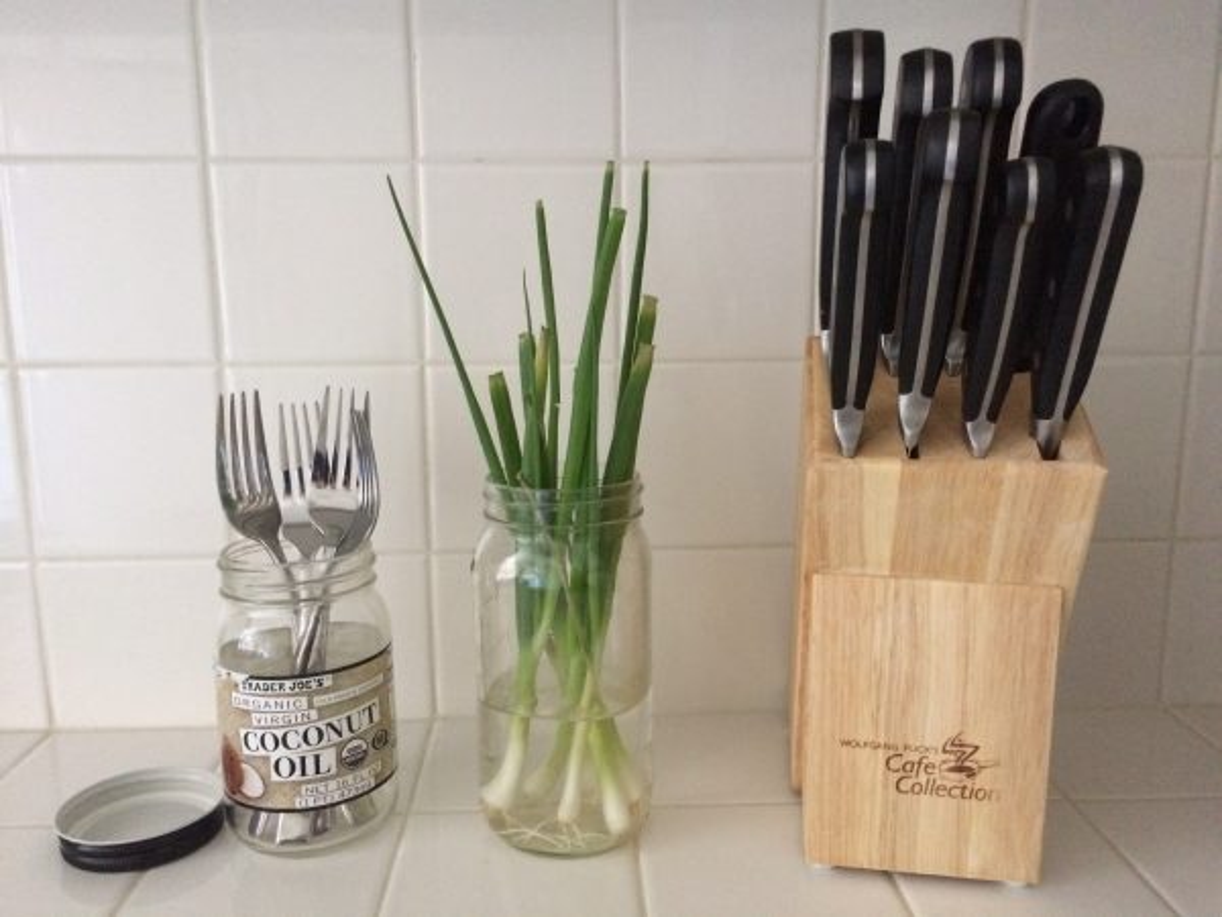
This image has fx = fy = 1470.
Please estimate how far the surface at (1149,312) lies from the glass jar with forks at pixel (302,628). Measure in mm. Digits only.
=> 462
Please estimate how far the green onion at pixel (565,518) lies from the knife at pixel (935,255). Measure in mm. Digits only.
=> 199
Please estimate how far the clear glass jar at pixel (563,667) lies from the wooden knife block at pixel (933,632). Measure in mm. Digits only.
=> 164
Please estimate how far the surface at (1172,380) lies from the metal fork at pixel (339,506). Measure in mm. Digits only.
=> 439
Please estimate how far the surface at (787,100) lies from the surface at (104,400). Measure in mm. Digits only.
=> 384
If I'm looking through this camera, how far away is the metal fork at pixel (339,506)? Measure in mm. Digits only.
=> 690
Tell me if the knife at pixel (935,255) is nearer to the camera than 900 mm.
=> yes
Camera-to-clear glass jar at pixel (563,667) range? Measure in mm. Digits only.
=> 662
